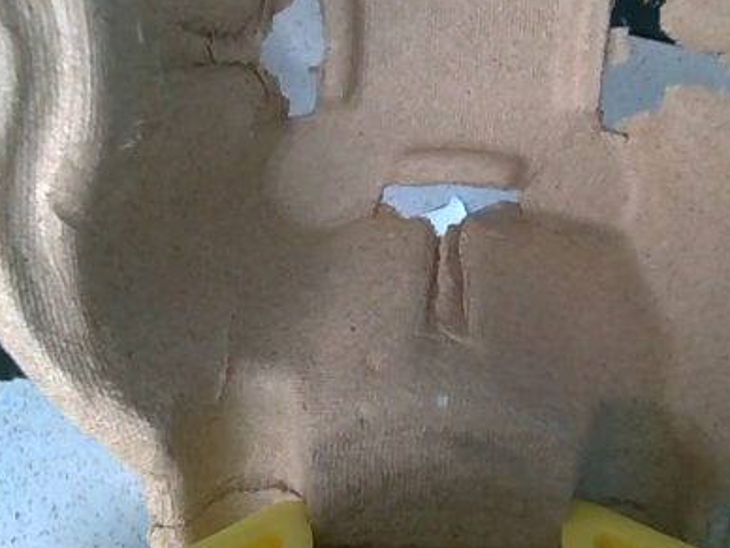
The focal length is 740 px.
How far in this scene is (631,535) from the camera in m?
0.078

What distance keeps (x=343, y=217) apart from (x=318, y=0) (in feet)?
0.102

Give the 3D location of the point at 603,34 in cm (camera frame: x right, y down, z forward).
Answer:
(3.5, -3.5, 10.4)

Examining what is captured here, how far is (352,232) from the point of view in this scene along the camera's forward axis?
0.358 feet

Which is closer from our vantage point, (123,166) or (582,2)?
(123,166)

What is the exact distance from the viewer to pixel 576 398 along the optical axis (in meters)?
0.086

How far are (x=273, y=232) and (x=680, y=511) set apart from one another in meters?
0.065

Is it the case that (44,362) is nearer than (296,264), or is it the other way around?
(44,362)

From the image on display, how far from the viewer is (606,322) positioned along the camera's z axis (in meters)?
0.095

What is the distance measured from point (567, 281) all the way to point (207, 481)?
0.054 meters

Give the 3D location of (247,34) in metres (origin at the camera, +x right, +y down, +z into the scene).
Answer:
(-0.015, -0.031, 0.097)

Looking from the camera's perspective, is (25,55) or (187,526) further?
(187,526)

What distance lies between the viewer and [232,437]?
0.094 metres

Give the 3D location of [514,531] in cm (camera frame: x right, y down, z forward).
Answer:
(1.7, 3.0, 8.4)

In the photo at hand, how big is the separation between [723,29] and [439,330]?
0.051m

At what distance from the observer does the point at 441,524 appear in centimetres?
8.5

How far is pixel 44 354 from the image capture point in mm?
82

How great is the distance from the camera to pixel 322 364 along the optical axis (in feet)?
0.298

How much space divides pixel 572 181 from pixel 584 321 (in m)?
0.025

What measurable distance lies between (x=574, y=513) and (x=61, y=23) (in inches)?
2.92

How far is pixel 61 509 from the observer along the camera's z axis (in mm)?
518
